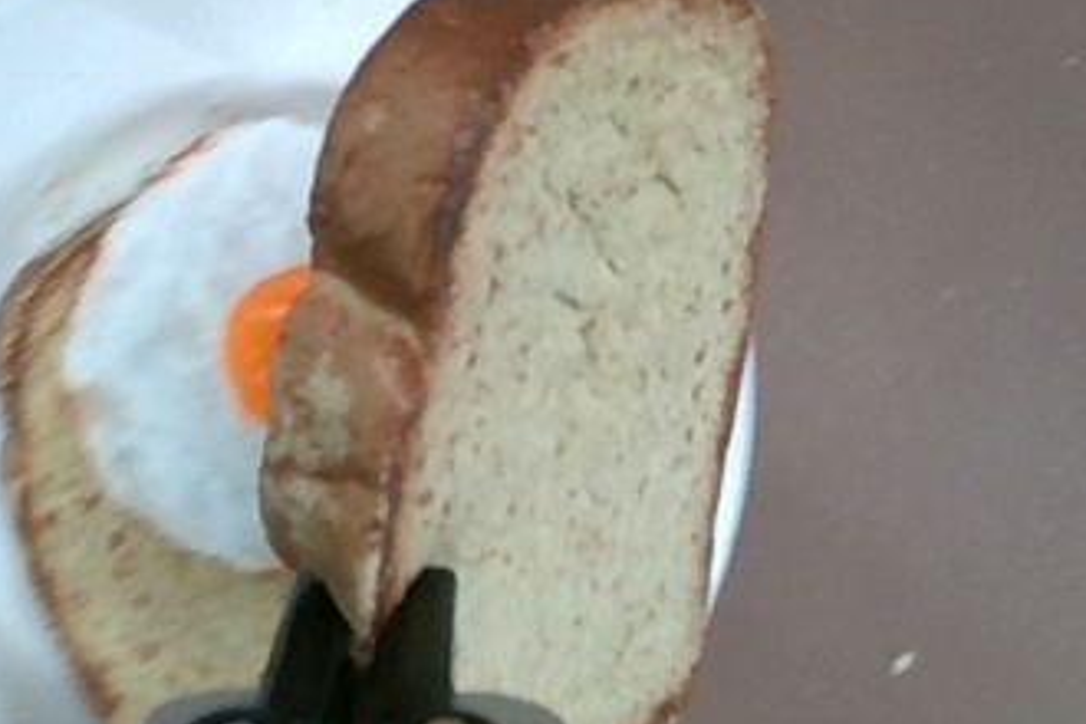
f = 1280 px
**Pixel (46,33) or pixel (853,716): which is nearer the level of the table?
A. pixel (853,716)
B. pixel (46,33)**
A

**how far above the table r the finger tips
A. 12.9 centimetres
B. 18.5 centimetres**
A

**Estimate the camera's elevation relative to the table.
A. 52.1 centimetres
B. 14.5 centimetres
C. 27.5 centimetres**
C

